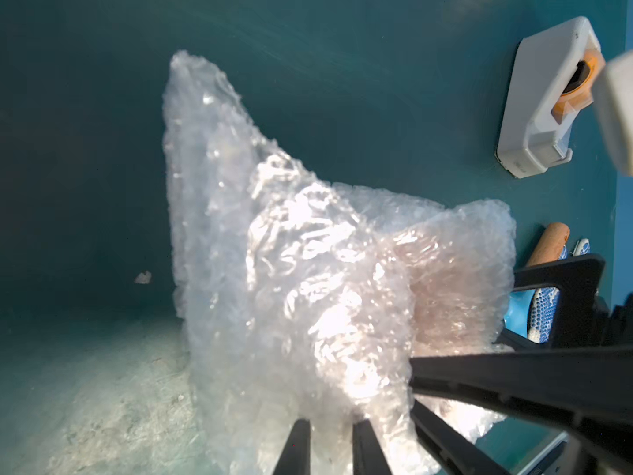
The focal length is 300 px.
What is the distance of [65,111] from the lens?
0.403 ft

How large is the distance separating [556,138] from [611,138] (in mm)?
194

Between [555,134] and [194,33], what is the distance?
0.879 feet

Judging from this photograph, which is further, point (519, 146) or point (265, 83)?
point (519, 146)

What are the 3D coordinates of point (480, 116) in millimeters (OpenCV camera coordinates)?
(140, -96, 244)

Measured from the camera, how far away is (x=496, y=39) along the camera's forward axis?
0.813 ft

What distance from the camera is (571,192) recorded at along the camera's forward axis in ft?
1.116

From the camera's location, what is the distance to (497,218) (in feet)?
0.362

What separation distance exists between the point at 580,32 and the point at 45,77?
34.7 cm

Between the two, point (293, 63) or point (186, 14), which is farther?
point (293, 63)

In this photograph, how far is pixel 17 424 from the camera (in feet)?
0.401

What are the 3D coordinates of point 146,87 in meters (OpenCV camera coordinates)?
(-0.074, -0.061, 0.135)

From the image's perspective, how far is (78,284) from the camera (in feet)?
0.420

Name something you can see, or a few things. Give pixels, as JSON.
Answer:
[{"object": "bubble wrap", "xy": [303, 265]}]

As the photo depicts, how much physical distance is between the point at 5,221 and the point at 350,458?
14.6cm

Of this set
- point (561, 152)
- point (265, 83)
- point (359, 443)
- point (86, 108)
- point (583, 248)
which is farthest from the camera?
point (583, 248)

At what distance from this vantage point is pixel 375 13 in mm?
187

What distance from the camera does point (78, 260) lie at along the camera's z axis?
0.128m
